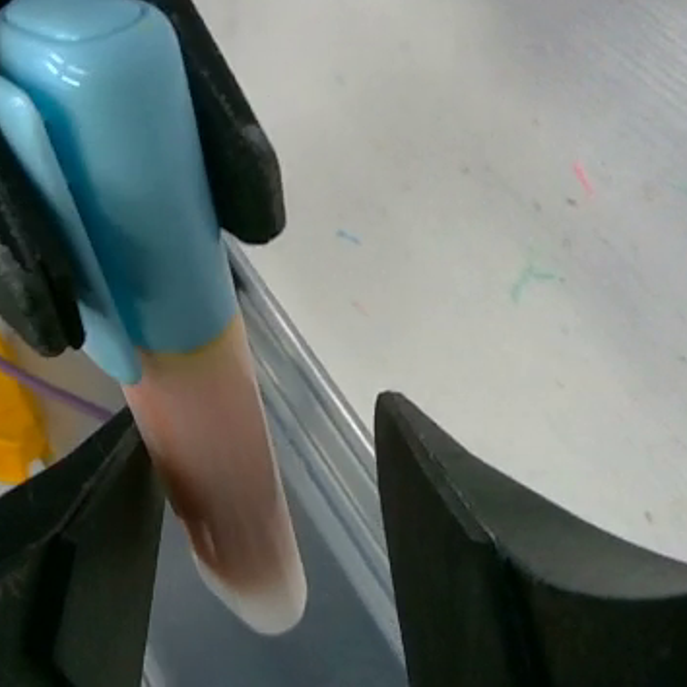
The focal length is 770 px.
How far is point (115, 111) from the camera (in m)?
0.07
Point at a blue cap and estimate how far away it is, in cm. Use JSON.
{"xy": [96, 57], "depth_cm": 7.0}
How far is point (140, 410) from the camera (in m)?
0.10
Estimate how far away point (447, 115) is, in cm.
32.5
